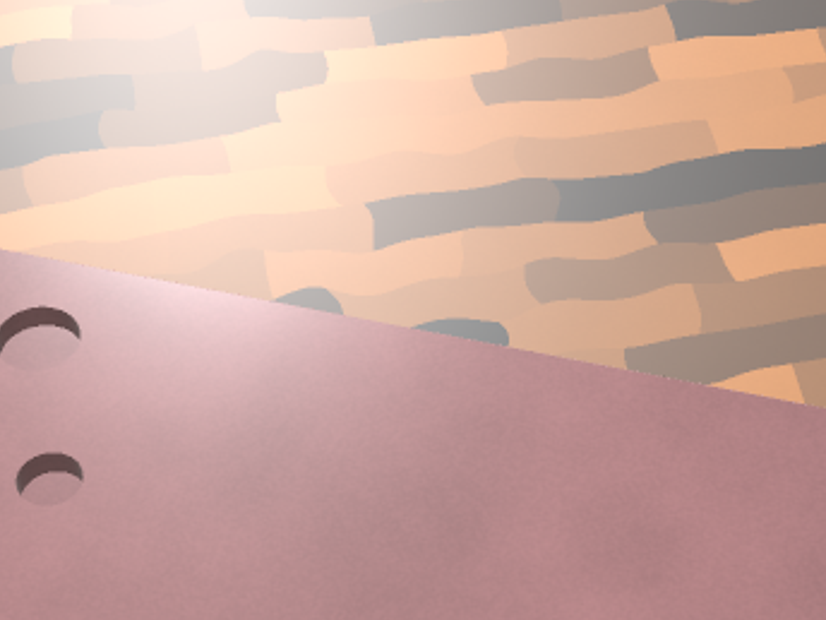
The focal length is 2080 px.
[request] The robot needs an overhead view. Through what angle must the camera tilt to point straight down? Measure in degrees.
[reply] 42
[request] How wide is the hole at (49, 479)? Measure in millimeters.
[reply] 10
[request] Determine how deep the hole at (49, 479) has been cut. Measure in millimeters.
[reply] 5
